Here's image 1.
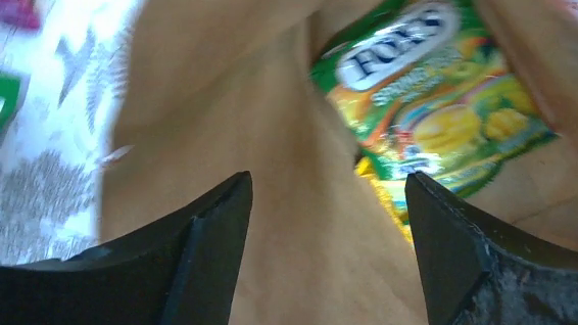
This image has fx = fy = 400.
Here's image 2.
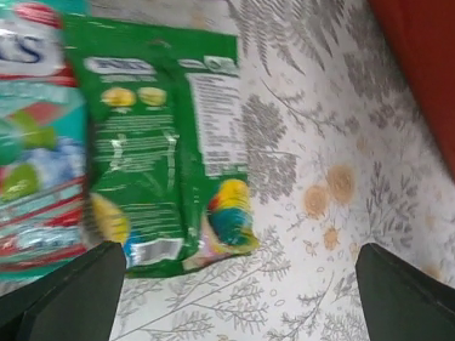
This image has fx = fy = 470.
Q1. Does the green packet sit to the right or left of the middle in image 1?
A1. right

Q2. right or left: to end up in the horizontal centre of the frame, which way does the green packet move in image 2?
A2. right

